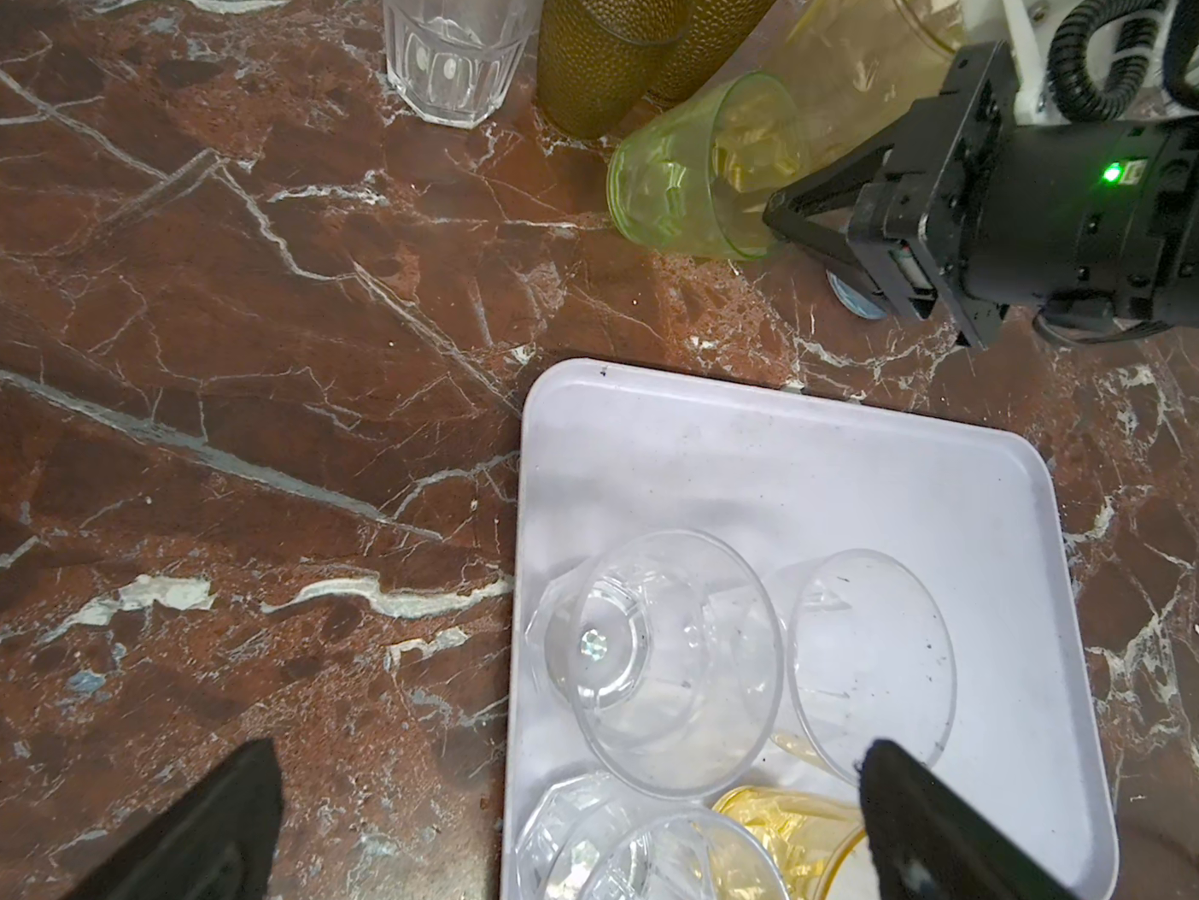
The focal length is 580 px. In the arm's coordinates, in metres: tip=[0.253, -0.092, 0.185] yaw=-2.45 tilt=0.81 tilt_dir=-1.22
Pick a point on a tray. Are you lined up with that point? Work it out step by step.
Tray: at (804, 477)
Where the gripper would land if it went straight down: (434, 687)
Offset right in the image ≈ 0.210 m
Offset up in the image ≈ 0.104 m
Image right, in the arm's axes = (cos(yaw), sin(yaw)) = (cos(-2.45), sin(-2.45)) = (-0.770, -0.638)
Image up, in the arm's axes = (-sin(yaw), cos(yaw)) = (0.638, -0.770)
Move = offset right × image right + offset up × image up = 0.210 × (-0.770, -0.638) + 0.104 × (0.638, -0.770) = (-0.095, -0.214) m
Goal = tip + move = (0.253, -0.092) + (-0.095, -0.214) = (0.158, -0.306) m
Length of the move = √((-0.095)² + (-0.214)²) = 0.234 m
Lined up (within 0.02 m)? 0.234 ≥ 0.02, so no
